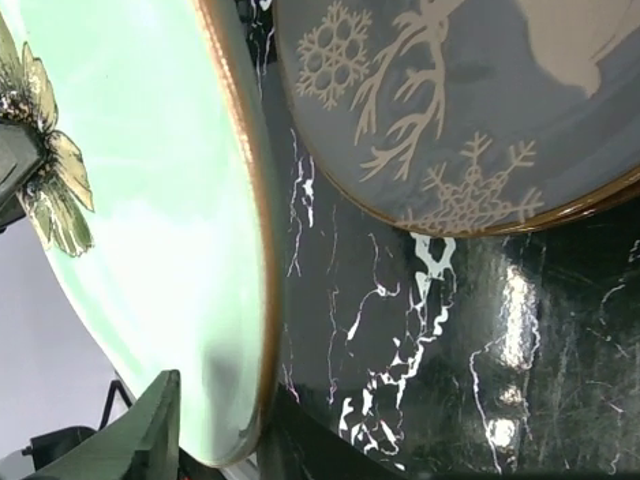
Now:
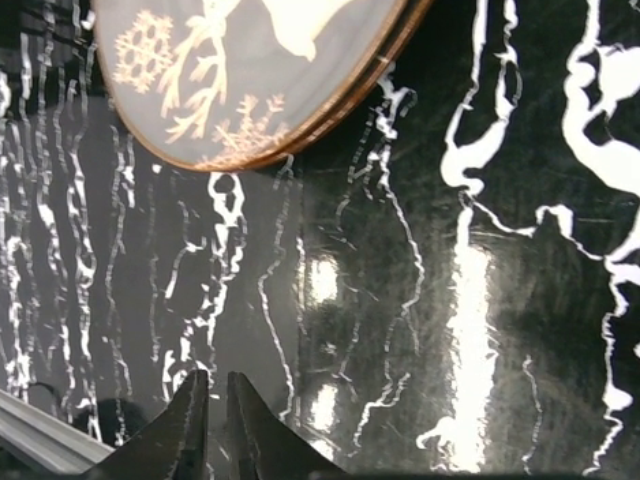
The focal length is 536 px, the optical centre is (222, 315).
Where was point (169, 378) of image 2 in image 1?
[346, 426]
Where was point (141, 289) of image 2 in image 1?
[318, 321]
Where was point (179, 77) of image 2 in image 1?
[378, 92]
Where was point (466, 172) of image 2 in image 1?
out of view
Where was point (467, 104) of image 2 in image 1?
out of view
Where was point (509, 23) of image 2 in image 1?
out of view
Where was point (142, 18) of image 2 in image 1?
[333, 11]
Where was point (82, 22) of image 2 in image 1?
[259, 1]
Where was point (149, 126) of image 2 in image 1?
[336, 155]
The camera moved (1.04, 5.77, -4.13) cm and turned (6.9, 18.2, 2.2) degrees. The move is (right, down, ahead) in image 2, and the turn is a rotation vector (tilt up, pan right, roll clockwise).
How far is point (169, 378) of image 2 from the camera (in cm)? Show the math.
Match in image 1: (346, 426)
Lens distortion: small
With the camera's turn undone = (346, 426) rotated by (-6.9, -18.2, -2.2) degrees = (180, 491)
Disparity in y = 491 − 378 = 113 px
Pixels from centre = 491 − 315 = 176 px
Depth = (focal length × move down − pixels from centre × move ahead) ÷ disparity = (536 × 5.77 − 176 × (-4.13)) ÷ 113 = (3092.72 − (-726.88)) ÷ 113 = 3819.6 ÷ 113 = 33.8 cm
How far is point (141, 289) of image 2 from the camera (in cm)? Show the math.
Match in image 1: (318, 321)
Lens distortion: small
With the camera's turn undone = (318, 321) rotated by (-6.9, -18.2, -2.2) degrees = (148, 386)
Disparity in y = 386 − 289 = 97 px
Pixels from centre = 386 − 315 = 71 px
Depth = (focal length × move down − pixels from centre × move ahead) ÷ disparity = (536 × 5.77 − 71 × (-4.13)) ÷ 97 = (3092.72 − (-293.23)) ÷ 97 = 3385.95 ÷ 97 = 34.9 cm
